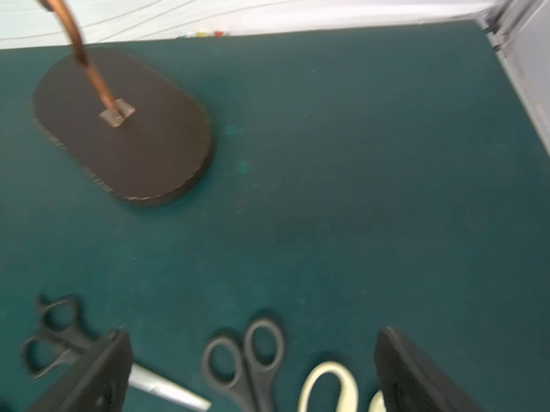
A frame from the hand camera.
* **3D distance between the point at column 40, row 410 and the point at column 237, row 231 (centimeters):** 22.1
* **3D distance between the point at column 114, row 308 and the point at column 99, row 394 (centimeters):** 19.6
* **3D distance between the point at column 532, row 223 and the point at column 351, row 171 (centimeters):** 16.0
* **the point at column 426, row 404 depth estimate (centimeters):** 7.4
